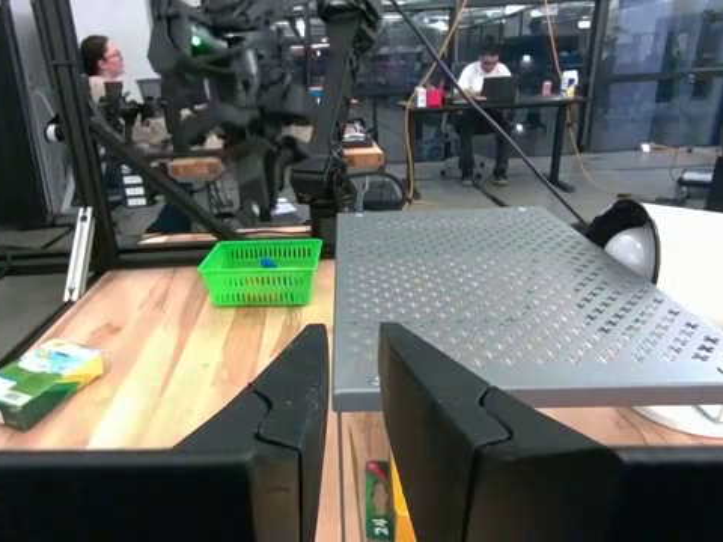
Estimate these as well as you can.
### Looking through the wrist camera, do I go up or down to face the green-and-yellow cardboard crayon box at <11, 399> head-on? Answer in a sentence.
From the wrist cam's viewpoint, getting the tool on the green-and-yellow cardboard crayon box at <11, 399> means going down.

### The green-and-yellow cardboard crayon box at <11, 399>: still ahead of the fingertips after they advance 20 in in the direction they face?
No.

### What's the sideways correction so the jaws line up with the green-and-yellow cardboard crayon box at <11, 399>? (Unit: inches) Answer in a sentence.
The lateral offset of the green-and-yellow cardboard crayon box at <11, 399> from the gripper fingertips is 10.9 in to the left.

